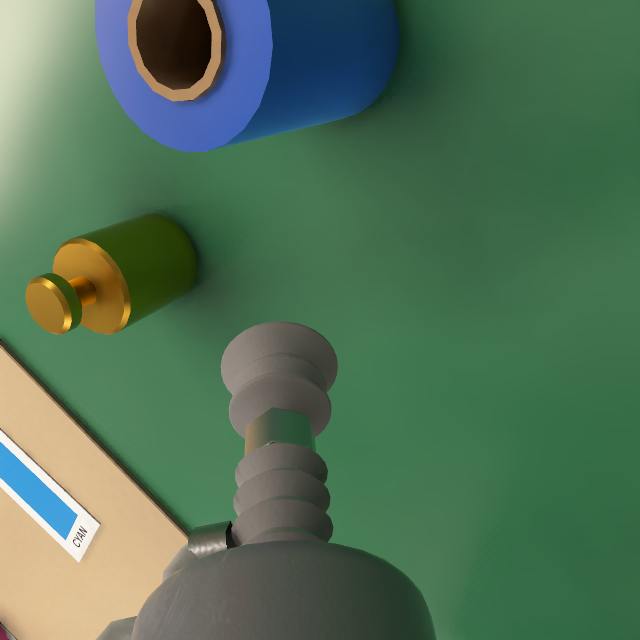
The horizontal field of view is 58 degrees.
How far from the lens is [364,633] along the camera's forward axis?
0.202 feet

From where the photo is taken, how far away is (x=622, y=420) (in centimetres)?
24.3

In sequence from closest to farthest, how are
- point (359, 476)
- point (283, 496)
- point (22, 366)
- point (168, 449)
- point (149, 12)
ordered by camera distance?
1. point (283, 496)
2. point (149, 12)
3. point (359, 476)
4. point (168, 449)
5. point (22, 366)

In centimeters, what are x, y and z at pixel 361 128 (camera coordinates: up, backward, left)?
(8.1, -24.5, -1.8)

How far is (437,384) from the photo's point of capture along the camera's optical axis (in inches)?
10.90

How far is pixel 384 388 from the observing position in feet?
0.957

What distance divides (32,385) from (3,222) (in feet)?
0.400

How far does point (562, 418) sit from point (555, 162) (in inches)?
4.36

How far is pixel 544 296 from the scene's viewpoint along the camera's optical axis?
0.238 meters

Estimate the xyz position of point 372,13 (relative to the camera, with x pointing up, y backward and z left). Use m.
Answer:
(0.106, -0.200, -0.018)

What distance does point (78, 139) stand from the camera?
31.9cm

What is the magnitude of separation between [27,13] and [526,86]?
0.840 feet

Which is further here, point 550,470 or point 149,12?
point 550,470

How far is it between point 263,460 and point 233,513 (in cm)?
31.1

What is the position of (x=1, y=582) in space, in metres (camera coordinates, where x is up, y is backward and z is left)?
(-0.267, -0.590, 0.324)

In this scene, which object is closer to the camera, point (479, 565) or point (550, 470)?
point (550, 470)

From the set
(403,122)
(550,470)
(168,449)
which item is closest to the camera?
(403,122)

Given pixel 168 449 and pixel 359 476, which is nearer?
pixel 359 476

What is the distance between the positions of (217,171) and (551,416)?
0.195m

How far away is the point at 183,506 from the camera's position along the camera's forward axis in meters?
0.407

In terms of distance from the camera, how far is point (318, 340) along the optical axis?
4.68 inches

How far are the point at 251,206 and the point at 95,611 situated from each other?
1.408 ft

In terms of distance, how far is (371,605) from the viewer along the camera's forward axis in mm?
65
